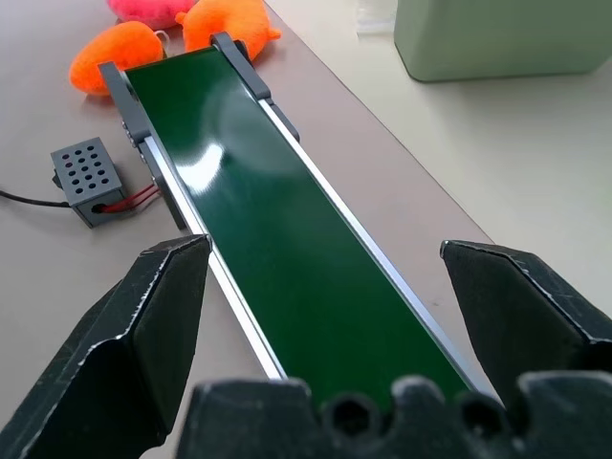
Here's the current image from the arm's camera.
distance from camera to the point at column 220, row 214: 23 cm
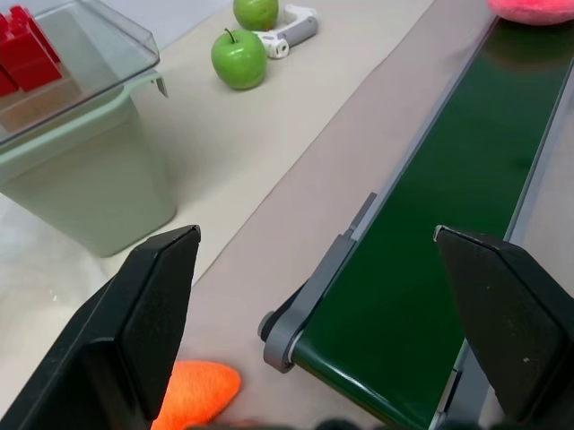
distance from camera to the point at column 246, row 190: 38 cm
